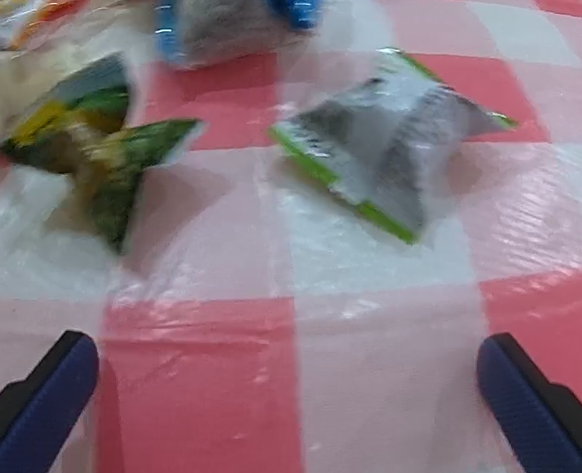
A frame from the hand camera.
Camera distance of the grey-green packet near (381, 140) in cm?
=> 13.1
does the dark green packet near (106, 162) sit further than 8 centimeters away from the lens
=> yes
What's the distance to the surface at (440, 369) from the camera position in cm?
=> 11.6
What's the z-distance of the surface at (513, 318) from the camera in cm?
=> 12.2
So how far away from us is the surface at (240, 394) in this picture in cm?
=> 11.4
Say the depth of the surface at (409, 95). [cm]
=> 13.3
